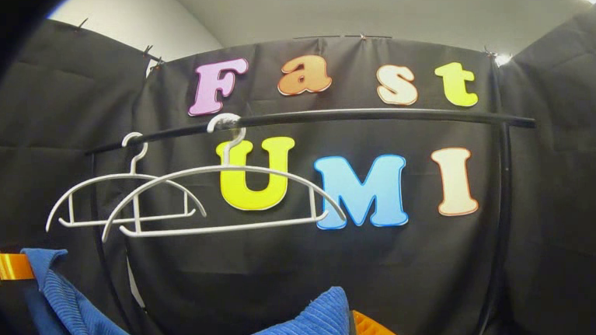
The surface at (426, 172) has a depth from the camera of 0.839 m.
The surface at (192, 128) has a depth from the camera of 0.379 m.
The surface at (217, 67) has a depth from the camera of 1.103 m.
